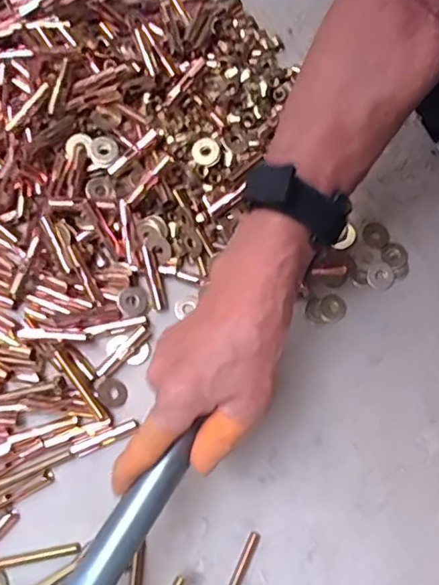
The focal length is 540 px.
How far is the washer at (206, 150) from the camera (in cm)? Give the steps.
Edge pixels: (206, 137), (206, 167)
True size ≈ 2.4 cm
Size in pixels = 167 - 137 = 30 px
Depth = focal length × true size / size in pixels = 540 × 2.4 / 30 = 43.2 cm
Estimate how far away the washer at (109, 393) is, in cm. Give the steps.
Edge pixels: (104, 381), (123, 405)
True size ≈ 2.3 cm
Size in pixels = √((123 - 104)² + (405 - 381)²) = 31 px
Depth = focal length × true size / size in pixels = 540 × 2.3 / 31 = 40.1 cm
